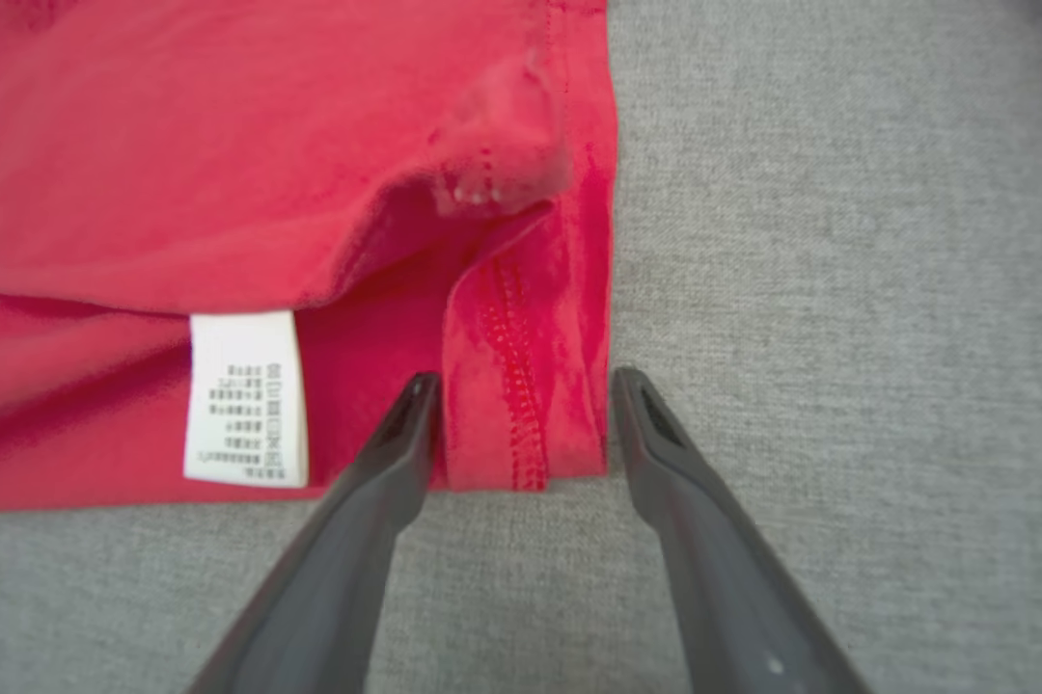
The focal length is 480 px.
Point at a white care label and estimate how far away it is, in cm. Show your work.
Position in the image: (245, 397)
Edges: (246, 314), (246, 485)
Size in the image = 485 − 314 = 171 px
Real size ≈ 3.2 cm
Depth = focal length × real size ÷ size in the image = 480 × 3.2 ÷ 171 = 9.0 cm
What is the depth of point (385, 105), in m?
0.14
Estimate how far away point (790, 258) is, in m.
0.11
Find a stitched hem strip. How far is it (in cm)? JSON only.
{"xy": [522, 425], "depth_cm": 9.6}
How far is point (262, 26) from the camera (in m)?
0.16
